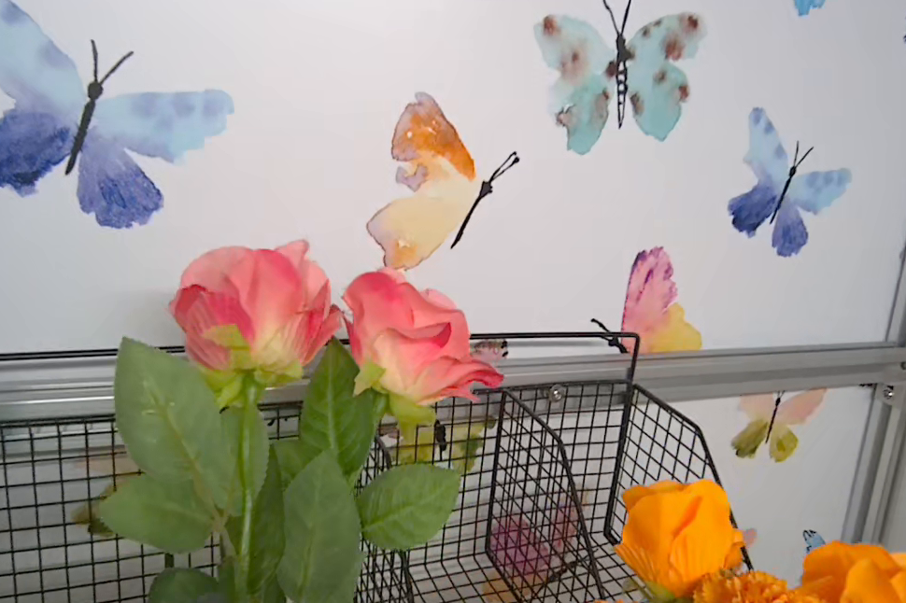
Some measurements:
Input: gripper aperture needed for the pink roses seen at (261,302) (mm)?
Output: 64 millimeters
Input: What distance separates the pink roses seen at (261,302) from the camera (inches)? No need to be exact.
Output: 11 inches
